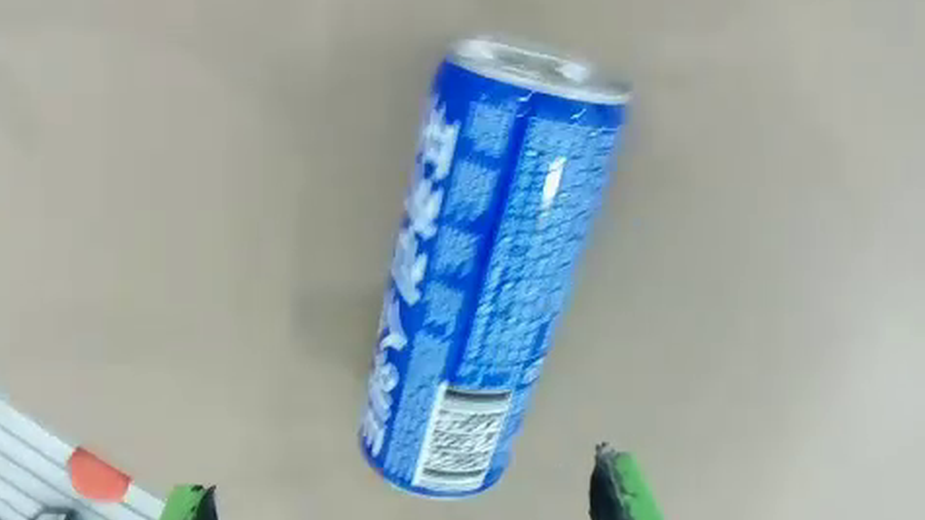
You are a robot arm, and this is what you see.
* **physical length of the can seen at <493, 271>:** 5.6 in.
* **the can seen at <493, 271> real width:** 2.0 in.
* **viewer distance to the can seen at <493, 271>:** 7.1 in.
